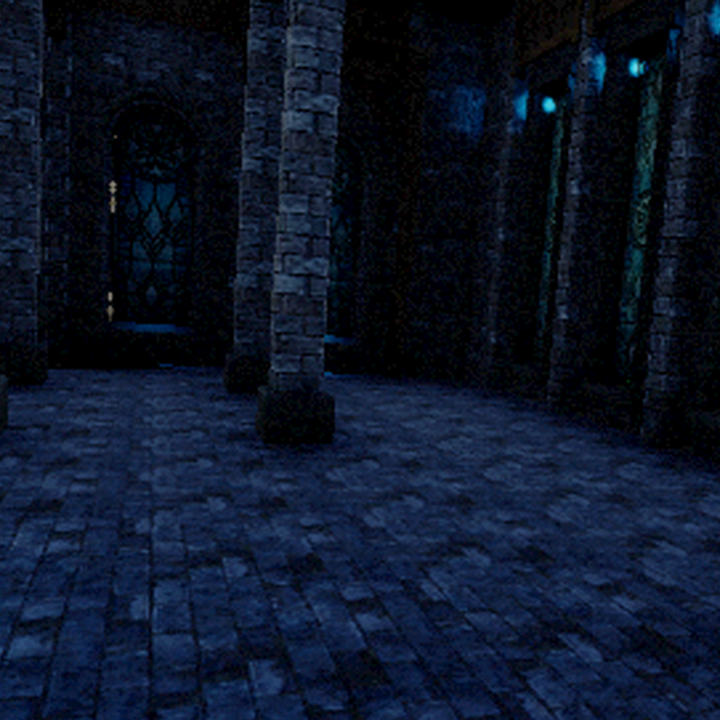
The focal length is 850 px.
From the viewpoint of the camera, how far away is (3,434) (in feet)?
29.3

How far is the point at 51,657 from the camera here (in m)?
3.87

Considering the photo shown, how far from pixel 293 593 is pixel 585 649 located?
162 cm

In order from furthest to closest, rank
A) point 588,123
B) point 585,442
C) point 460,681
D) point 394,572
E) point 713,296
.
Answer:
point 588,123, point 585,442, point 713,296, point 394,572, point 460,681

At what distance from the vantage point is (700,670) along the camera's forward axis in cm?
370

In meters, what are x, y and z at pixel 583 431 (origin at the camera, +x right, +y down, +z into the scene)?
(3.11, 1.00, 11.31)

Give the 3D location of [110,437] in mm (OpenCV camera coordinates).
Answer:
(-2340, 805, 9078)

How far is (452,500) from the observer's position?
6958mm

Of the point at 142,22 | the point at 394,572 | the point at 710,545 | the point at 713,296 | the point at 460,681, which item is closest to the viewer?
the point at 460,681

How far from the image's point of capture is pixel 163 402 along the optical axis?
38.5ft

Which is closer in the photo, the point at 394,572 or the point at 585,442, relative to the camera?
the point at 394,572

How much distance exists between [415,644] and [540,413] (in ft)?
30.9

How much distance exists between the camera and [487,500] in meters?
7.01

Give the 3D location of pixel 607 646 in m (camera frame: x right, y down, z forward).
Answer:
(1.23, 1.43, 3.98)

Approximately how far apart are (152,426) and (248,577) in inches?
203

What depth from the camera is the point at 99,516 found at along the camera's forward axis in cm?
612

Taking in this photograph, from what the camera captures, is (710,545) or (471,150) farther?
(471,150)

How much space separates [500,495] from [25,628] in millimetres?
4071

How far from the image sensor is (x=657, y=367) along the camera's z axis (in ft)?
33.9

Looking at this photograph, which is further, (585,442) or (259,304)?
(259,304)

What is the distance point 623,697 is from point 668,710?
205mm

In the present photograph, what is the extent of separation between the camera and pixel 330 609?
4457 millimetres

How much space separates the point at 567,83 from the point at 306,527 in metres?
10.4
